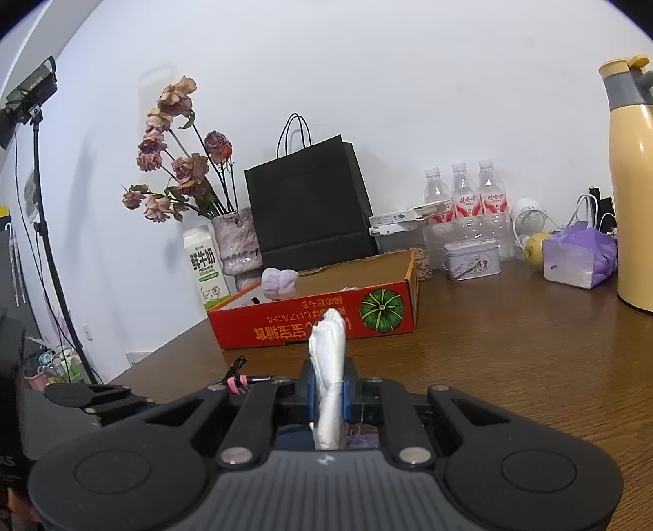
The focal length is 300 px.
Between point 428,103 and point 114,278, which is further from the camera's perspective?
point 114,278

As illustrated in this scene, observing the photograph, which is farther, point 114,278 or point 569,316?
point 114,278

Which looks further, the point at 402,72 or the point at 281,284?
the point at 402,72

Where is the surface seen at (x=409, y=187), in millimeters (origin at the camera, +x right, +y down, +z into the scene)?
(185, -242, 640)

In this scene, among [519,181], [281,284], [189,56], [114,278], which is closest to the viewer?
[281,284]

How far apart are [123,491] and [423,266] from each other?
23.39 inches

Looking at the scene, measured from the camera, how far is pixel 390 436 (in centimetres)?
6.3

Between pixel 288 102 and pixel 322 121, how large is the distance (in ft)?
0.365

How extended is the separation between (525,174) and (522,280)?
0.934 ft

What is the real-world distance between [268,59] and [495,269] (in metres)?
0.760

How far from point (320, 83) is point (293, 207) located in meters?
0.338

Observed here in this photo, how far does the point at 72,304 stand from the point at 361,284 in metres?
1.684

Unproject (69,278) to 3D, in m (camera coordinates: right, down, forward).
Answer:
(-1.428, -0.089, 1.224)

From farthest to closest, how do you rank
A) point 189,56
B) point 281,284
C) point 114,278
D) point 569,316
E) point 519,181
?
point 114,278
point 189,56
point 519,181
point 281,284
point 569,316

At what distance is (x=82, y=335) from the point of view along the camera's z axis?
1335 mm

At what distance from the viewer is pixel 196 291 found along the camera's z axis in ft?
3.028

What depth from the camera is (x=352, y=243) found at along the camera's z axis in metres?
0.601

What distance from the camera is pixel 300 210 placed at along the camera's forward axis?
62.1cm

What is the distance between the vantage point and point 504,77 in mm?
473

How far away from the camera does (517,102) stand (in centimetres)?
48.5

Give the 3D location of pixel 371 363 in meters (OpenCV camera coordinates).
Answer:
(0.050, 0.078, 0.334)

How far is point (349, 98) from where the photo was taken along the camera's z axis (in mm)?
609

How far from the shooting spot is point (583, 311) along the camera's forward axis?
27.9cm
